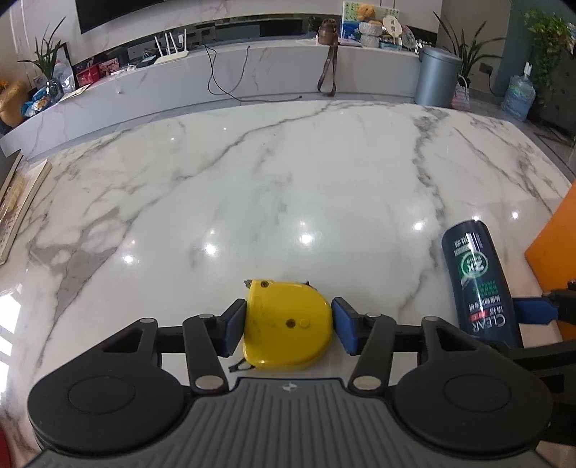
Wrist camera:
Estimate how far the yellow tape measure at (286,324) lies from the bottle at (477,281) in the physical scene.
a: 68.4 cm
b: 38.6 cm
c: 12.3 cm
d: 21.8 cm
c: 12.3 cm

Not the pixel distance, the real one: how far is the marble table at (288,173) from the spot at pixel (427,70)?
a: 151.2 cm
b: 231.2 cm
a: 151.2 cm

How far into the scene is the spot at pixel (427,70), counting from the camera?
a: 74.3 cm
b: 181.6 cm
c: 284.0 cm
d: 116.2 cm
d: 116.2 cm

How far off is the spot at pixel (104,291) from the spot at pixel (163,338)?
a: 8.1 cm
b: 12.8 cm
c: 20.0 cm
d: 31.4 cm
b: 12.8 cm

